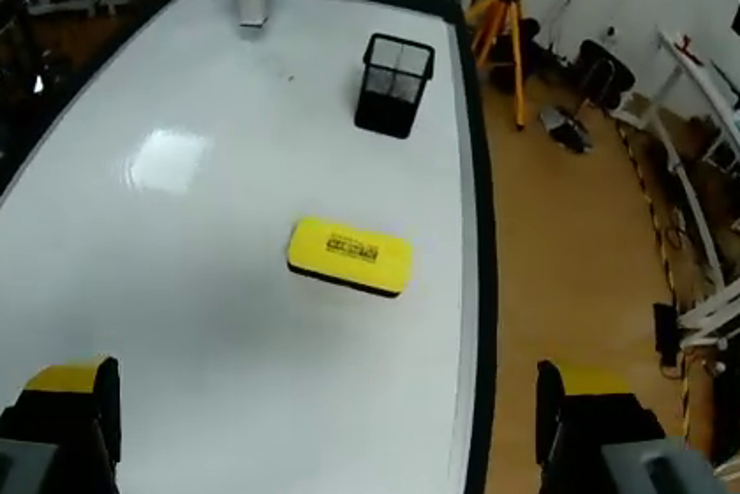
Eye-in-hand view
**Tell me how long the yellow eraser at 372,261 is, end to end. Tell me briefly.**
It's about 109 millimetres long.

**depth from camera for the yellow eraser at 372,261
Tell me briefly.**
I'd say 327 millimetres.

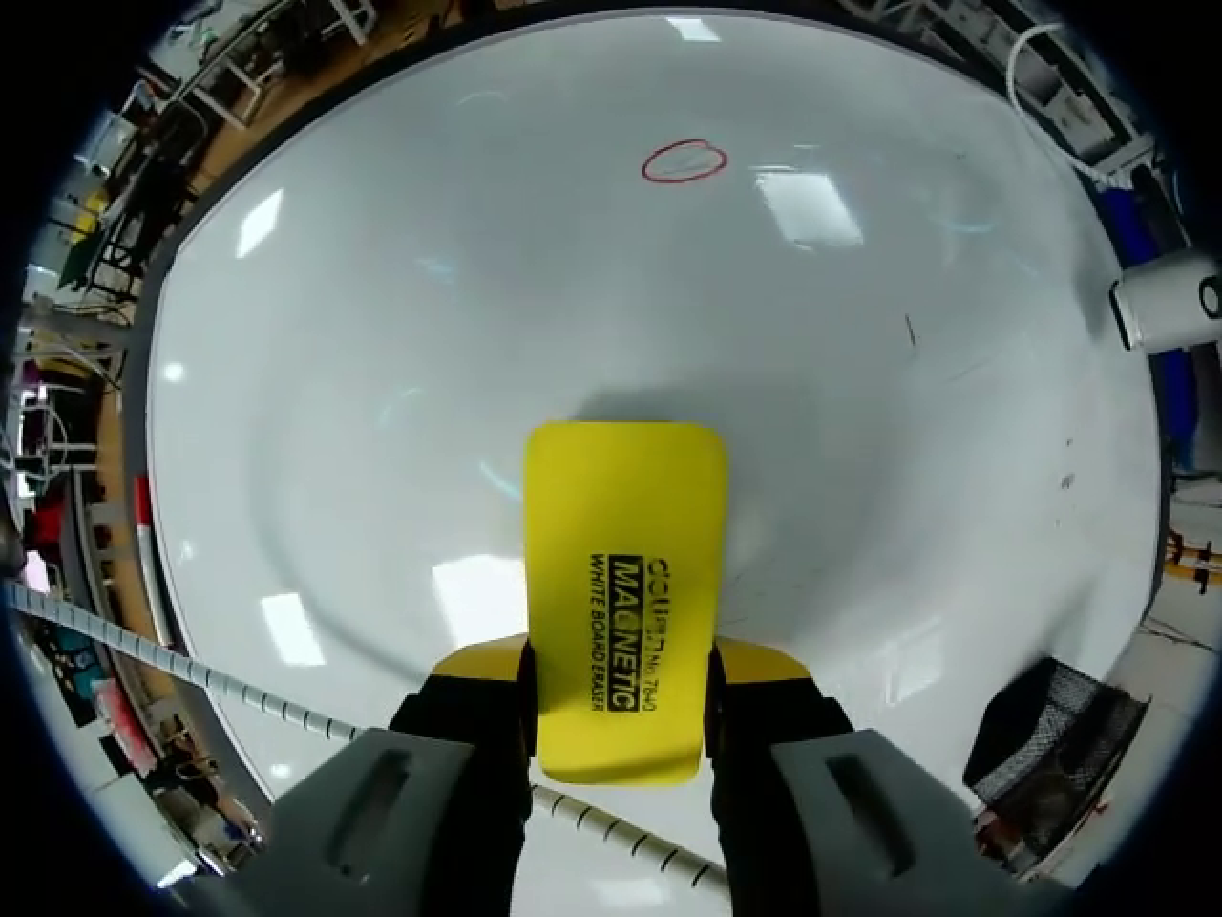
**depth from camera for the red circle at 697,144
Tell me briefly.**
I'd say 118 millimetres.

